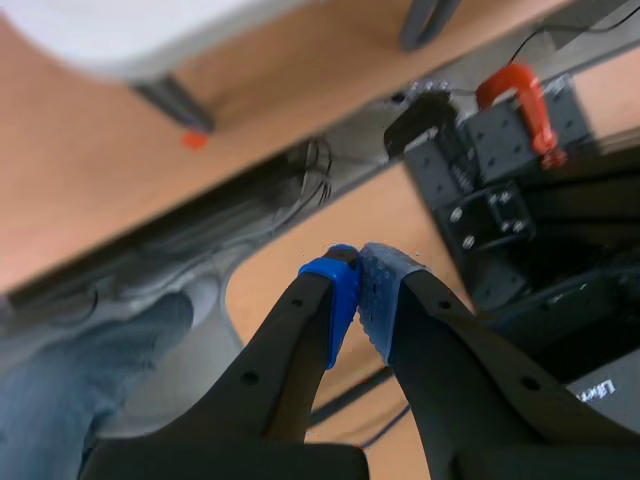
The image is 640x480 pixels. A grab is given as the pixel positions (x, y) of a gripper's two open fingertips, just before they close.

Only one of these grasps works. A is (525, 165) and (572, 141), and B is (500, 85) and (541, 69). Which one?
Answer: B

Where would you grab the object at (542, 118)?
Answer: [[516, 116], [548, 101]]

